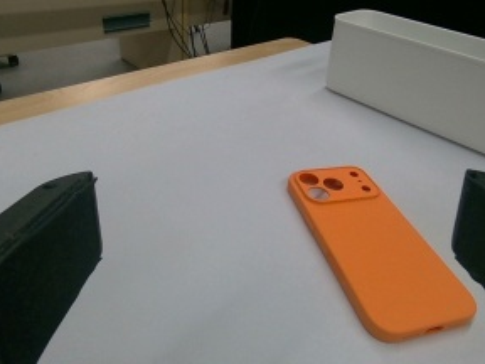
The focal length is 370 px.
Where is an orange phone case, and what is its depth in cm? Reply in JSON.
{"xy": [411, 300], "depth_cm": 22.0}
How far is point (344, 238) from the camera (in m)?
0.258
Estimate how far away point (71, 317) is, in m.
0.203
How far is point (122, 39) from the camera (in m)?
2.065
